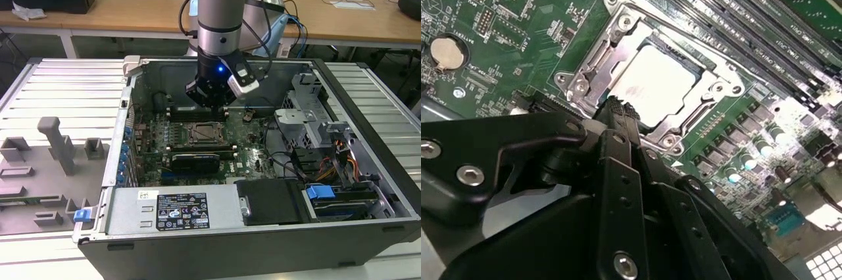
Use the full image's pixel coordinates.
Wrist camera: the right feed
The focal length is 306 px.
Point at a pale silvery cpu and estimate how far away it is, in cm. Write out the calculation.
Pixel: (661, 86)
Opposite edges: (627, 67), (680, 108)
Size in the image = sqrt((680 - 627)^2 + (108 - 67)^2) = 67 px
Physical size: about 4.2 cm
Distance from the camera = focal length * physical size / size in the image = 306 * 4.2 / 67 = 19.2 cm
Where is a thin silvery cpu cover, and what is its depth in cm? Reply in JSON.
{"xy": [623, 24], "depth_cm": 16.6}
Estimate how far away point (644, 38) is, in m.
0.171
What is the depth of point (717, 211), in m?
0.106
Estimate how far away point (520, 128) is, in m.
0.094
